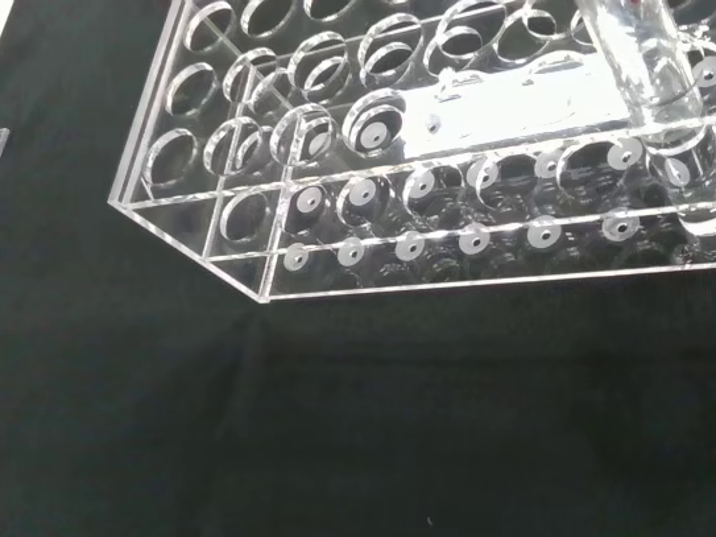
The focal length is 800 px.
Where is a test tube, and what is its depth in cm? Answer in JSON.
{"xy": [662, 112], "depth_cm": 17.8}
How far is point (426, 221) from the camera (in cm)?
24.3
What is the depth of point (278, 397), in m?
0.28
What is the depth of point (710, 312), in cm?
22.3
